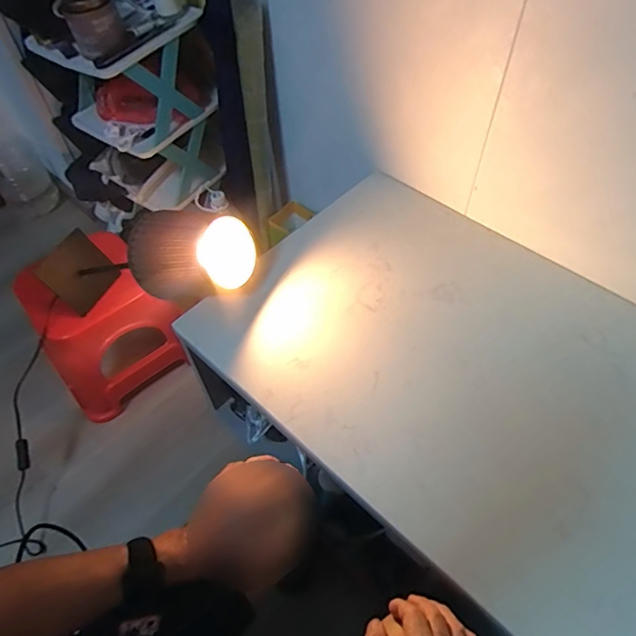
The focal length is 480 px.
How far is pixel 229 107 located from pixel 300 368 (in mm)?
634

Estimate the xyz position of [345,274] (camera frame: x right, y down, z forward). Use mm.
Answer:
(45, -70, 775)

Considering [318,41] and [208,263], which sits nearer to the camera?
[208,263]

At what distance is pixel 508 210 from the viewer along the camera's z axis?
787 millimetres

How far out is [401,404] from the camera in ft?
2.118

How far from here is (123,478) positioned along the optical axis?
3.306ft

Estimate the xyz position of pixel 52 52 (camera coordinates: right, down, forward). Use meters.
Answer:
(-0.453, -0.453, 0.826)

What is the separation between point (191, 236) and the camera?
26.78 inches

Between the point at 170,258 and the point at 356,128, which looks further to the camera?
the point at 356,128

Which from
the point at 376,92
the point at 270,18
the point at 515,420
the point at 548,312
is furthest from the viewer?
the point at 376,92

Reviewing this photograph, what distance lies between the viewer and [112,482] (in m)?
1.003

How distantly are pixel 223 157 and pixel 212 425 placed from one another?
1.965 feet

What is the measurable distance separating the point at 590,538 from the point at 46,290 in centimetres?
95.2

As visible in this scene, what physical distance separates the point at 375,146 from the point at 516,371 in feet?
2.089

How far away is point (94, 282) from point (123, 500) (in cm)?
43.9

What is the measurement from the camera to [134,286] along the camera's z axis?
987mm

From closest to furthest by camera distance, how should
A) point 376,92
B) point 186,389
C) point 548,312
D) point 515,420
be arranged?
point 515,420
point 548,312
point 376,92
point 186,389

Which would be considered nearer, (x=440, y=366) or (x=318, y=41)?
(x=440, y=366)

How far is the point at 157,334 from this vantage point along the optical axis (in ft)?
3.420

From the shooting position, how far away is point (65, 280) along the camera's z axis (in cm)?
93.5

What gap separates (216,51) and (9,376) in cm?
85.9

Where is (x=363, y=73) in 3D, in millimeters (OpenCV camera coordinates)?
(92, -496, 984)

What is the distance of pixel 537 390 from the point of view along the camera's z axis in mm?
657
